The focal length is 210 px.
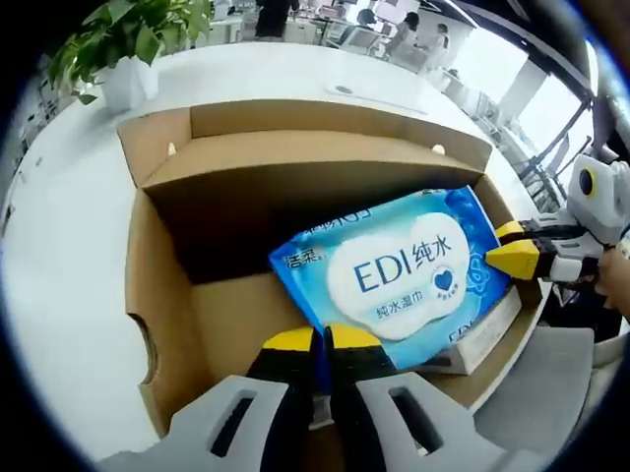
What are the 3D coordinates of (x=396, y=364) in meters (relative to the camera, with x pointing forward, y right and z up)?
(0.106, 0.046, -0.081)

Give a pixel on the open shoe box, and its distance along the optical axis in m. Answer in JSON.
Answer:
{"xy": [167, 324], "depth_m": 0.076}

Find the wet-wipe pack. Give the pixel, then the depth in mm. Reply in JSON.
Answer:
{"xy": [409, 270], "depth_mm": 123}

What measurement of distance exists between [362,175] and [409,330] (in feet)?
0.33

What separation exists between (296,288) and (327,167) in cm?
7.1

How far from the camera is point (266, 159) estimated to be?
0.10m

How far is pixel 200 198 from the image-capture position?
96 mm

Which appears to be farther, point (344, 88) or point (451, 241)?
point (344, 88)

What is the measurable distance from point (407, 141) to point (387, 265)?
0.771ft

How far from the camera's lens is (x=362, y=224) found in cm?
13.1

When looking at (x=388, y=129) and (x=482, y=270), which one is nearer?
(x=482, y=270)

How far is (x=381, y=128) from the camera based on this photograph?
10.41 inches

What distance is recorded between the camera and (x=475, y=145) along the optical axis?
0.18 metres

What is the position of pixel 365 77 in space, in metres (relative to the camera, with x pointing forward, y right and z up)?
(0.482, 0.129, 0.471)

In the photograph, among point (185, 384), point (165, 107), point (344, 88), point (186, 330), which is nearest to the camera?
point (185, 384)

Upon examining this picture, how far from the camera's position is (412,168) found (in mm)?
134

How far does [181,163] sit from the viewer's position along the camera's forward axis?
0.10 metres

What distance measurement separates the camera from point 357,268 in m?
0.12

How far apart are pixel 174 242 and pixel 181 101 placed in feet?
1.08
